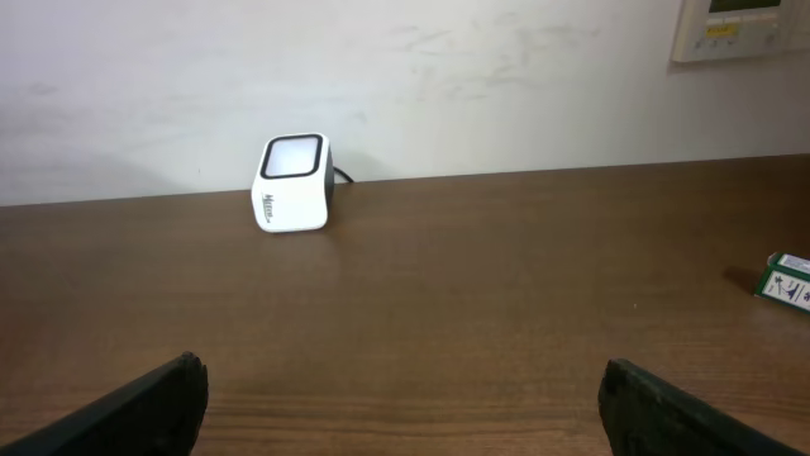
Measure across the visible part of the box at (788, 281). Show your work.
Actual size ≈ 3.8 cm
Edges: (782, 302), (796, 257)
Size in the image = √((796 − 782)² + (302 − 257)²) = 47 px
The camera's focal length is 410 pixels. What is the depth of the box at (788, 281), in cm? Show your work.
Distance from the camera = focal length × actual size ÷ size in the image = 410 × 3.8 ÷ 47 = 33.1 cm
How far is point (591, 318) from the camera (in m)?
0.339
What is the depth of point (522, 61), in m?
0.547
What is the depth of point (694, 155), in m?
0.599
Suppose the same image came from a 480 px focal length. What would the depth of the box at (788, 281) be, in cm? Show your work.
Distance from the camera = focal length × actual size ÷ size in the image = 480 × 3.8 ÷ 47 = 38.8 cm
